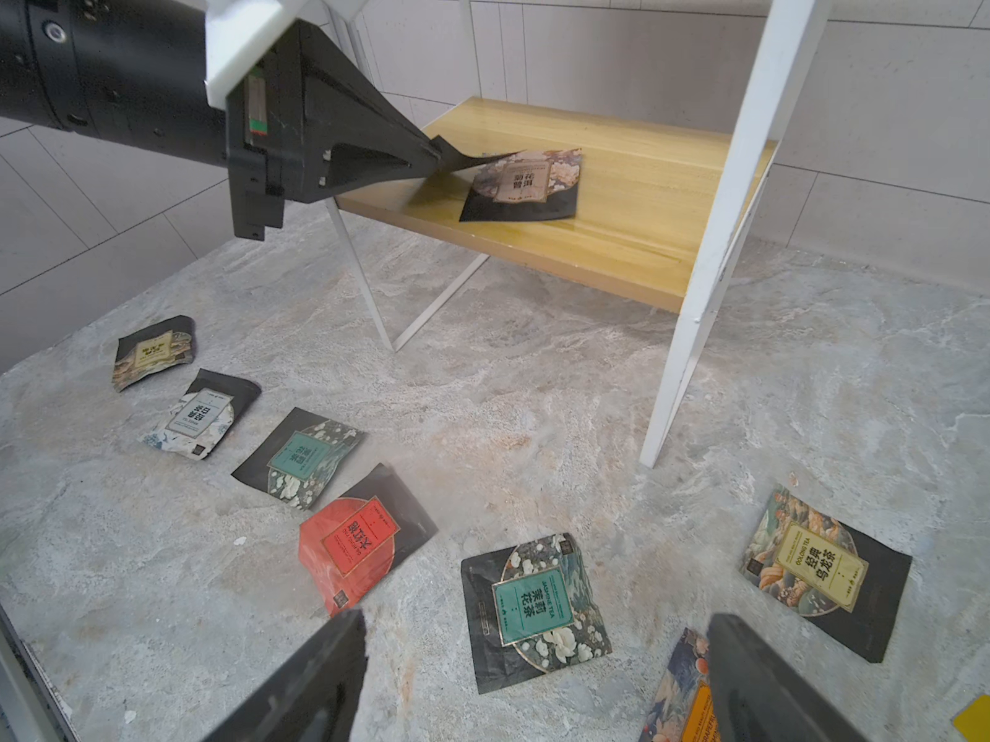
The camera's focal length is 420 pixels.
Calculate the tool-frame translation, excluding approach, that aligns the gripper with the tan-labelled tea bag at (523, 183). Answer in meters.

Move the gripper 0.011m to the left and 0.080m up.

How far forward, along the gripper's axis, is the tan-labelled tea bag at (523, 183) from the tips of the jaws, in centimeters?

27.5cm forward.

